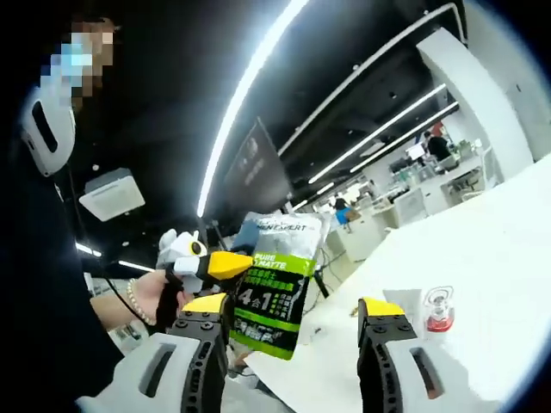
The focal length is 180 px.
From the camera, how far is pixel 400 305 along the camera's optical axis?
6.99 inches

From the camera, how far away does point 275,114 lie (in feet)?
8.97

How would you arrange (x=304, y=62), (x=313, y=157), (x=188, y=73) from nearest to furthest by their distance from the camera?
(x=188, y=73)
(x=304, y=62)
(x=313, y=157)

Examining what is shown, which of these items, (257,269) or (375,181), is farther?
(375,181)

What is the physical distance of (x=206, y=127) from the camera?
7.254 ft

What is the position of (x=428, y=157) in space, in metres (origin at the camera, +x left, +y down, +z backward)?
(-3.833, -1.504, -3.575)

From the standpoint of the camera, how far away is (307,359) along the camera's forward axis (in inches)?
13.69

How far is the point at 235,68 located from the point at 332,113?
2300 mm

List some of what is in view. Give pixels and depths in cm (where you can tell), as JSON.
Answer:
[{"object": "sachet", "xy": [274, 284], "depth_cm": 15.1}, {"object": "clear red-filled bottle", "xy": [437, 310]}]

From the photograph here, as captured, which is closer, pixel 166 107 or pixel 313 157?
pixel 166 107

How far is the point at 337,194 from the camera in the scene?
568.8 centimetres

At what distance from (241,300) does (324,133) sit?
428.4 centimetres

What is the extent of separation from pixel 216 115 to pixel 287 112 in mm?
1276

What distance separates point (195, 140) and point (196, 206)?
2.14 meters

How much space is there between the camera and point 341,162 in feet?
17.98

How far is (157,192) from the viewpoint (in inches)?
110.77

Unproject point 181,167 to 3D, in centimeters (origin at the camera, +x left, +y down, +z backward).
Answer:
(178.2, -77.8, -264.8)

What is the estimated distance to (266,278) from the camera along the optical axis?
15.7cm
